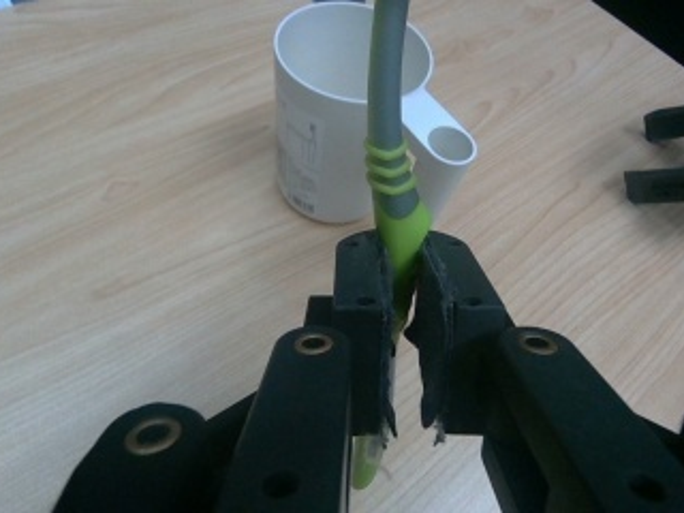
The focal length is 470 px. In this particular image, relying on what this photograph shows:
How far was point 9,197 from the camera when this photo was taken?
26.2cm

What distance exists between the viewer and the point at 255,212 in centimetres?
27.9

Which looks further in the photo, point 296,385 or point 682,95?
point 682,95

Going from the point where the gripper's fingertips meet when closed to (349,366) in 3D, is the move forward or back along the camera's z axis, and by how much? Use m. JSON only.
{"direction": "back", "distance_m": 0.045}

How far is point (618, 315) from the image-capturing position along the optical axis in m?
0.28

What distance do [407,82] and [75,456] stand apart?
0.23 m

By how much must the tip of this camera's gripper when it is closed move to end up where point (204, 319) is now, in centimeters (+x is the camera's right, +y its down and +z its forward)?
(-8.4, 2.5, 12.8)

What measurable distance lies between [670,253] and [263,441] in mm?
347

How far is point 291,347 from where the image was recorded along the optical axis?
73 mm

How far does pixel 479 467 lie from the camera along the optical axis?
221 millimetres

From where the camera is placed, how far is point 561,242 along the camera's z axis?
300 millimetres

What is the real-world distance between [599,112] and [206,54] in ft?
1.04

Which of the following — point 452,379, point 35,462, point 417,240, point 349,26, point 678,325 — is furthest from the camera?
point 678,325

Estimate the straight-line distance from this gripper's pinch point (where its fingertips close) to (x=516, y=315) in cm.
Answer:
18.0

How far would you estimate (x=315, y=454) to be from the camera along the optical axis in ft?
0.17

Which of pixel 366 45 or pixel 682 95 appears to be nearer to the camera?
pixel 366 45

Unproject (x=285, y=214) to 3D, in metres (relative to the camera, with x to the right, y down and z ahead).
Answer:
(-0.034, -0.025, 0.281)

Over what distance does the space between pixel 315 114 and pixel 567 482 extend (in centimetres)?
18.3

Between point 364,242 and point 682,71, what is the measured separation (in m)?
0.49

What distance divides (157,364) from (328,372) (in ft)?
0.61

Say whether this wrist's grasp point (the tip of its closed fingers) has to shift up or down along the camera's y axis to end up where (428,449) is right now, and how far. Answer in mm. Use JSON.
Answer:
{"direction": "down", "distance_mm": 86}

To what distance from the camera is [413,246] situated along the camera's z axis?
10.3 cm

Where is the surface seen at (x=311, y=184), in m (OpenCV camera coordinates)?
(-0.016, -0.038, 0.249)

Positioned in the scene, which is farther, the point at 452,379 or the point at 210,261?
the point at 210,261

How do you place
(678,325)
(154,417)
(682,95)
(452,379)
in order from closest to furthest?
1. (154,417)
2. (452,379)
3. (678,325)
4. (682,95)

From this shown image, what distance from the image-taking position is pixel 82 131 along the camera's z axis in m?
0.29

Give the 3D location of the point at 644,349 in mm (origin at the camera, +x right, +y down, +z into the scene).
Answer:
(179, 55, 268)
